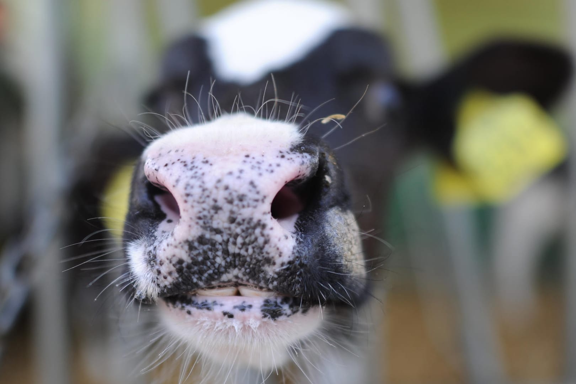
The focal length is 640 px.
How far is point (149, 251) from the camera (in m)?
0.179
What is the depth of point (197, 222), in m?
0.167
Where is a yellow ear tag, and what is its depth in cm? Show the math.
Location: (499, 148)
Opposite edges: (436, 196), (546, 113)
Size in pixels = √((546 - 436)² + (196 - 113)²) = 138 px
Real size ≈ 7.5 cm
Depth = focal length × real size / size in pixels = 640 × 7.5 / 138 = 34.8 cm
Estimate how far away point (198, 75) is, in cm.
30.9
